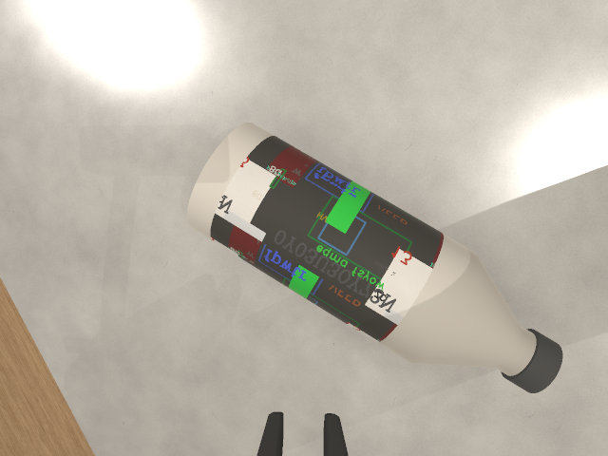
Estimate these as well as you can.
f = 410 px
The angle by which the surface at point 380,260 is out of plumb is 71°.
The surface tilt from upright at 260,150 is 39°.
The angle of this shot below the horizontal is 75°.
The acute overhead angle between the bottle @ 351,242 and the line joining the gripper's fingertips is 28°.
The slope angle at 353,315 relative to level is 37°.
